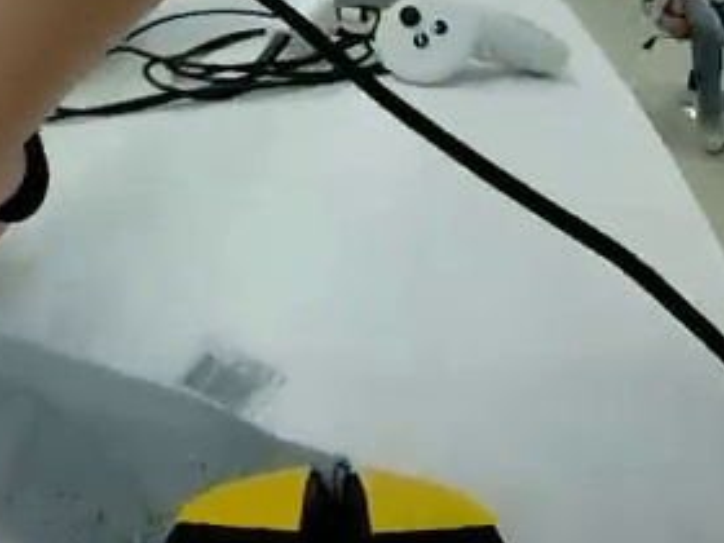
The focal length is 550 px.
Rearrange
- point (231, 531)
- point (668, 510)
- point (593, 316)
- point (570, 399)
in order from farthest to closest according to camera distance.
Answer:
1. point (593, 316)
2. point (570, 399)
3. point (668, 510)
4. point (231, 531)

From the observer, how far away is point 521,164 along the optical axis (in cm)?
25.7

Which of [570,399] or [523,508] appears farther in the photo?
[570,399]

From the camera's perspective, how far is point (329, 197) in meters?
0.24

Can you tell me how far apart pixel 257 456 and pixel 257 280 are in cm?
7.4

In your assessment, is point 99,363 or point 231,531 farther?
point 99,363

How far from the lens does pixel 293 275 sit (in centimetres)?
19.5

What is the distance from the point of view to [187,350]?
0.17m

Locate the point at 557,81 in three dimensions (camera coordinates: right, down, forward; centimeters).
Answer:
(13.8, -13.2, 35.2)

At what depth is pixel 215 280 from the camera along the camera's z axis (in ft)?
0.63

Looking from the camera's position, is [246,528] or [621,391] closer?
[246,528]

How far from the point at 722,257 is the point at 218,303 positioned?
0.661ft

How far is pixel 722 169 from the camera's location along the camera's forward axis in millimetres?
2074

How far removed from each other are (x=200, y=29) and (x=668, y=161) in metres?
0.45

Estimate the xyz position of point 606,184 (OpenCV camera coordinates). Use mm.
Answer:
(117, -40, 241)

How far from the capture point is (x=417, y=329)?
0.566 feet

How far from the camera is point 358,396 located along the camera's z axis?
15.2 cm

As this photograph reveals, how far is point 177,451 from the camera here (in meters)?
0.14

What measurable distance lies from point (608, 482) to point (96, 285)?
0.600 ft

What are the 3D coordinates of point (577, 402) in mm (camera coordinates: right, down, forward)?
(62, 38, 147)

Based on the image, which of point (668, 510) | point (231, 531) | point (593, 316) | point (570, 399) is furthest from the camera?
point (593, 316)

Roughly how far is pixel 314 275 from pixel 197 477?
0.09 meters

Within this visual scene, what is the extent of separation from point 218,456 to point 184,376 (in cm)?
3.2
